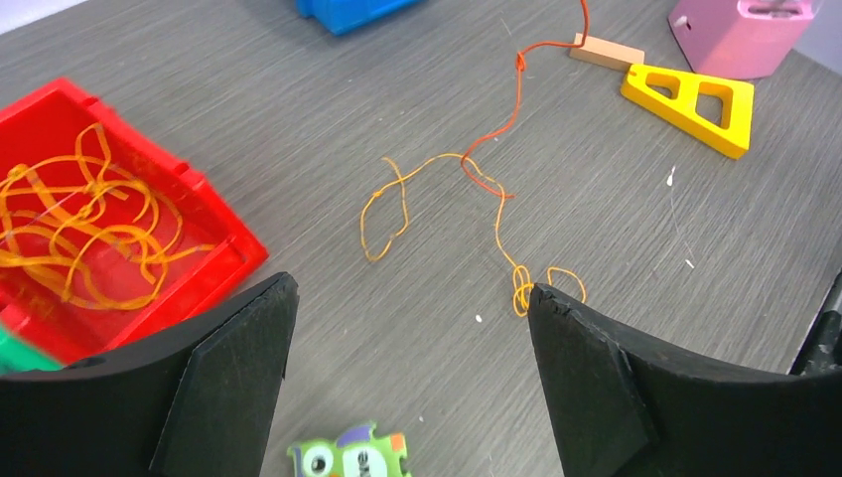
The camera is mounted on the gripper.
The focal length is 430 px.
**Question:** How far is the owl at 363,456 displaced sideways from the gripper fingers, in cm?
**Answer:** left: 3.0 cm

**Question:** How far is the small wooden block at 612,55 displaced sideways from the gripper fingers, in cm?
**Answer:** right: 20.5 cm

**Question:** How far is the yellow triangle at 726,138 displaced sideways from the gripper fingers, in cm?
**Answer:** right: 29.2 cm

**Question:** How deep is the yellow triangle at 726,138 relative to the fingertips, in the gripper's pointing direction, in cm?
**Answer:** 24.7 cm

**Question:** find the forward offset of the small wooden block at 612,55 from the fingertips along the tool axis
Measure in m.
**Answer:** 0.354 m

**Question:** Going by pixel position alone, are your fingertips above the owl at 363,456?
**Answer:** yes

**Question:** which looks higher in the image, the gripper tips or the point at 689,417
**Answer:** the gripper tips

